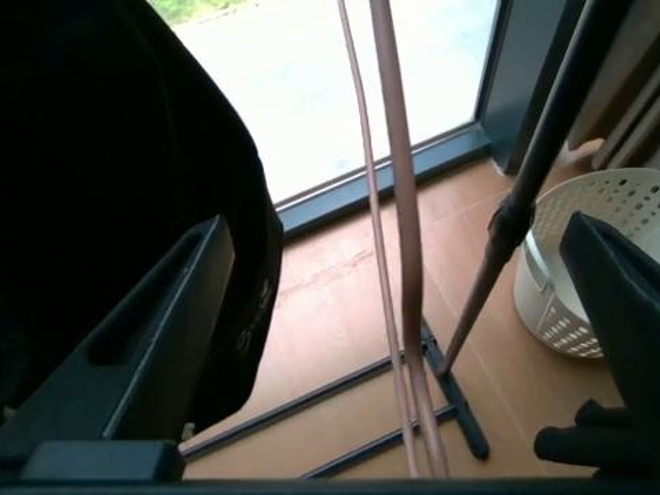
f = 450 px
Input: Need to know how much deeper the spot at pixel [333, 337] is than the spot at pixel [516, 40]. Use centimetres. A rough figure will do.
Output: 19cm
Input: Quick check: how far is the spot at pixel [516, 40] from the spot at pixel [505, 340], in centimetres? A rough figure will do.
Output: 72cm
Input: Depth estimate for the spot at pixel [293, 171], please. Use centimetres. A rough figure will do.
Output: 133cm
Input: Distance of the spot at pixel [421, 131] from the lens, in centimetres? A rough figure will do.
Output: 132cm
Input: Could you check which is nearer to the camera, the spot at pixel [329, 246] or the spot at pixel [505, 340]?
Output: the spot at pixel [505, 340]
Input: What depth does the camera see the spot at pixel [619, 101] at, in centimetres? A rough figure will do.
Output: 101cm
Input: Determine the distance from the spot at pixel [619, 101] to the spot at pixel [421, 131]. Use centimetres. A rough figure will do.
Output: 52cm
